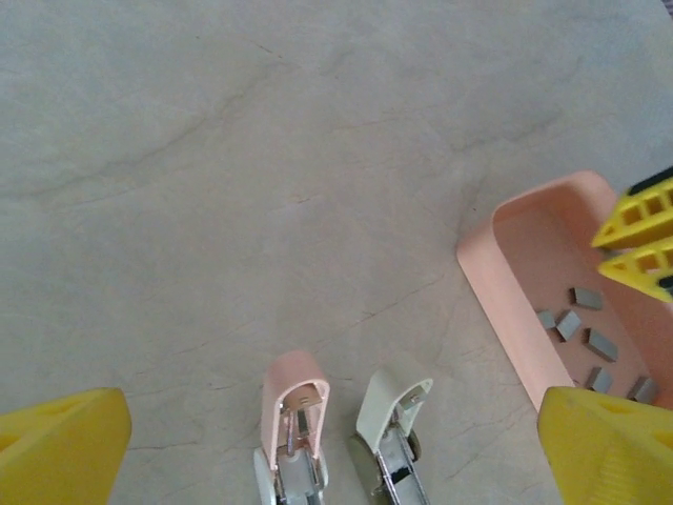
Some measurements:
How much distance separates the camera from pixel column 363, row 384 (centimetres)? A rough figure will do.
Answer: ~23 centimetres
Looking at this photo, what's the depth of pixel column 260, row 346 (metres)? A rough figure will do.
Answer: ~0.21 metres
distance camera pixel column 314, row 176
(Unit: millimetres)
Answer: ~262 millimetres
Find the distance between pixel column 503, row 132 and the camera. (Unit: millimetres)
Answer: ~344 millimetres
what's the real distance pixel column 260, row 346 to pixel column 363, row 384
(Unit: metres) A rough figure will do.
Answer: ~0.06 metres
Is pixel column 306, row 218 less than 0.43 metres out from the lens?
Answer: Yes
